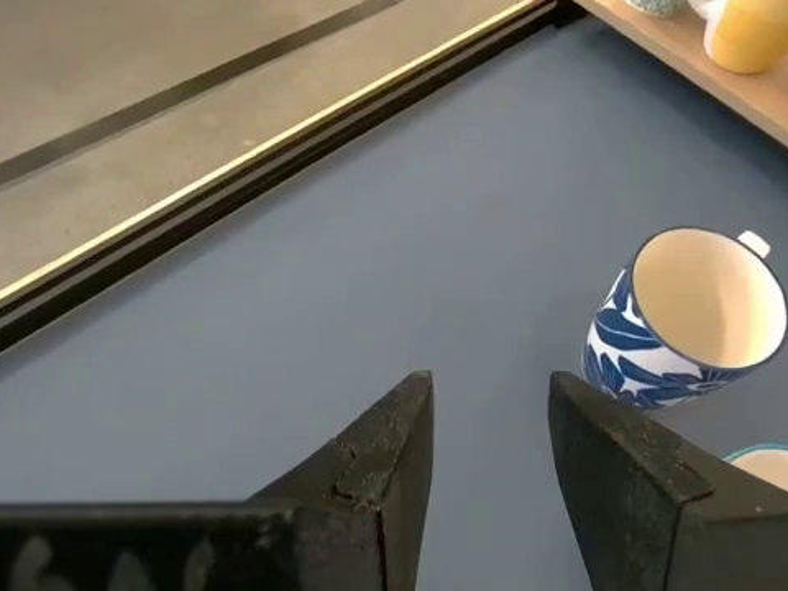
(1) 10 centimetres forward along the gripper axis — would that still leave it short of the blue floral mug at [687, 320]?
Solution: yep
(2) Horizontally speaking, is the blue floral mug at [687, 320] right of the tool tip?
Solution: yep
